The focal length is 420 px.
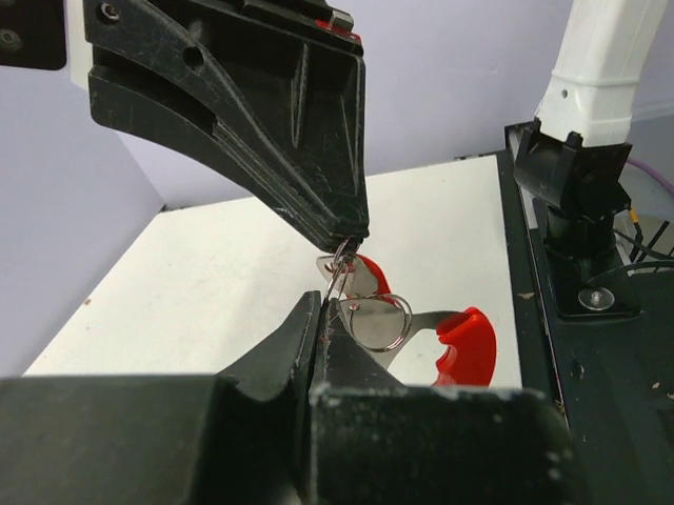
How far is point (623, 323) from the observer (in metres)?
0.377

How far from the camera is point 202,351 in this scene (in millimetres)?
535

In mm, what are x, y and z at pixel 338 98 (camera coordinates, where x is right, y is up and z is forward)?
(1, 60, 155)

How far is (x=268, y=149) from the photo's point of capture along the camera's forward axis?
13.3cm

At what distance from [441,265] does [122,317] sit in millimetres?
498

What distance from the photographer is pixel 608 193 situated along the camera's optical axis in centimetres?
36.6

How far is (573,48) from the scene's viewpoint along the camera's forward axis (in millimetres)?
328

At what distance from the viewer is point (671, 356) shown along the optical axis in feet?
1.122

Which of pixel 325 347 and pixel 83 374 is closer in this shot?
pixel 325 347

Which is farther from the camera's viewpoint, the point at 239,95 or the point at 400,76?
the point at 400,76

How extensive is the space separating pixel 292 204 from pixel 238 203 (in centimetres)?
70.7

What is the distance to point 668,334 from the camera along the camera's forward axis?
356 millimetres

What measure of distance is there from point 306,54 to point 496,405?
0.149m

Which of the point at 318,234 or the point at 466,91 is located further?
the point at 466,91

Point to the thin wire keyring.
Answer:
(408,316)

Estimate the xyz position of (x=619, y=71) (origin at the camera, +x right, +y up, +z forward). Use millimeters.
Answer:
(221, 145, 317)

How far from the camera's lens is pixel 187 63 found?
0.137 meters

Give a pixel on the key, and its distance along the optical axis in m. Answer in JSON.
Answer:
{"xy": [463, 344], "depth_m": 0.164}

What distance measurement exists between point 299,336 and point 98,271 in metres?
0.806
